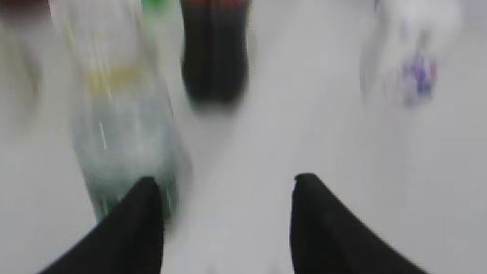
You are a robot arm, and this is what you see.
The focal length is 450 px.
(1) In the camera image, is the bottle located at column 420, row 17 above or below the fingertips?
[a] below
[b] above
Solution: [b]
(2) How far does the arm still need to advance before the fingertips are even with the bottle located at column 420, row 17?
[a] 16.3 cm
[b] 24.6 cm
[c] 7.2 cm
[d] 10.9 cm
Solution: [b]
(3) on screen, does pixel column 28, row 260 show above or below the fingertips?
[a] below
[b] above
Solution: [a]
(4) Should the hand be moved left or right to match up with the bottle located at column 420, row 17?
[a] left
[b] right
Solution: [b]
